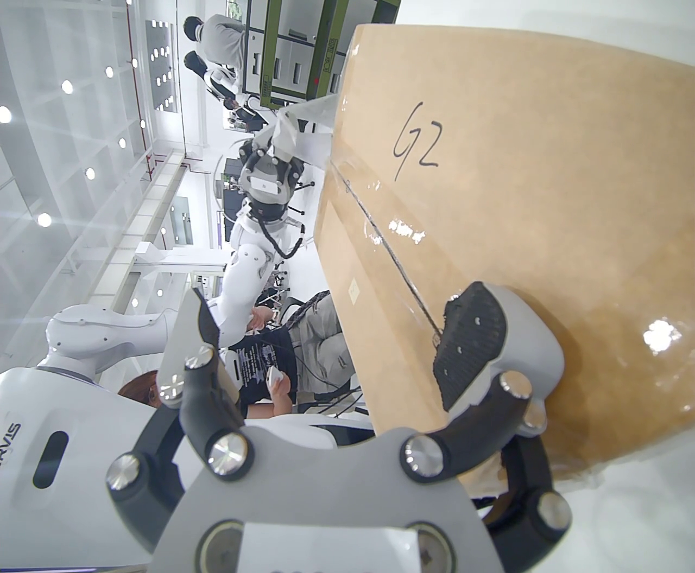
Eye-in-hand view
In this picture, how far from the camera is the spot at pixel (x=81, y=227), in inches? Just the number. 165.9
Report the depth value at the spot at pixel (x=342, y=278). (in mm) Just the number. 258
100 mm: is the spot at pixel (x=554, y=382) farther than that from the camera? nope
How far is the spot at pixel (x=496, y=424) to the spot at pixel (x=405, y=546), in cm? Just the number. 3.4
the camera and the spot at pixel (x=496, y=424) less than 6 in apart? yep
